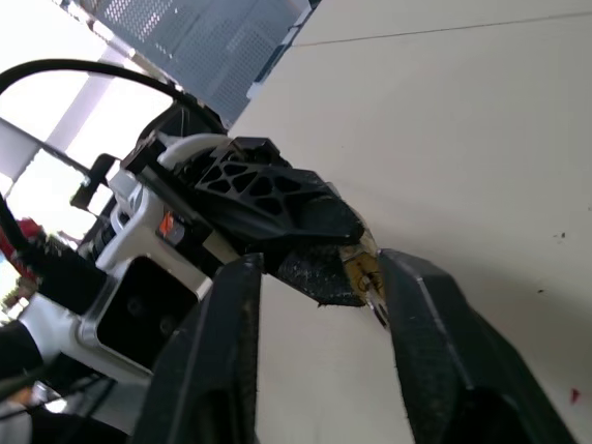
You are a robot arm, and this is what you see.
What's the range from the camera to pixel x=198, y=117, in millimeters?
219 mm.
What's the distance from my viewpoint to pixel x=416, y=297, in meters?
0.076 m.
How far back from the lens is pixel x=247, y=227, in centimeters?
13.6 cm.
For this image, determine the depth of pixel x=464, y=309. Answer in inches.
2.8 in.
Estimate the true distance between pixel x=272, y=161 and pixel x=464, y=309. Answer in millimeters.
115 mm.
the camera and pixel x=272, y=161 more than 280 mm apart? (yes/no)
No.
